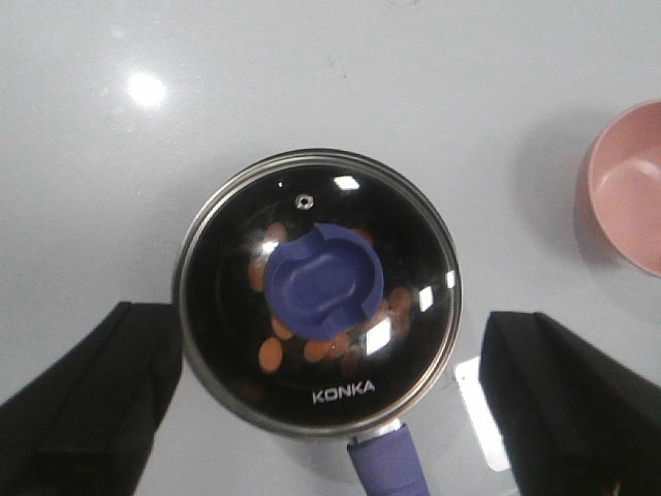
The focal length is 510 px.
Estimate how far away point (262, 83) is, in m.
0.418
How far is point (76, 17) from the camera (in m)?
0.417
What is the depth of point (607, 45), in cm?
44.2
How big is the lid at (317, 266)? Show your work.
Actual span ≈ 17.0 cm
Opposite edges: (317, 150), (317, 435)
Apparent span = 435 - 150 = 285 px
